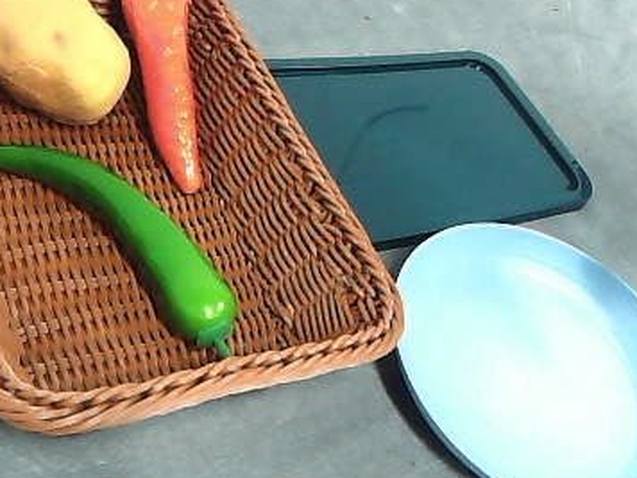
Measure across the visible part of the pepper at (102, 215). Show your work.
Actual span ≈ 14.2 cm
Opposite edges: (17, 145), (235, 325)
Apparent span = √((235 − 17)² + (325 − 145)²) = 283 px
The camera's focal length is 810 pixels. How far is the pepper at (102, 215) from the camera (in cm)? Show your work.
Depth = focal length × actual span ÷ apparent span = 810 × 14.2 ÷ 283 = 40.6 cm
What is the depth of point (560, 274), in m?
0.520
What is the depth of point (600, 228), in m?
0.578
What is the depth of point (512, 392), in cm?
45.5
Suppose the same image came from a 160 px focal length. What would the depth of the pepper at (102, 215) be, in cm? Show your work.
Depth = focal length × actual span ÷ apparent span = 160 × 14.2 ÷ 283 = 8.0 cm
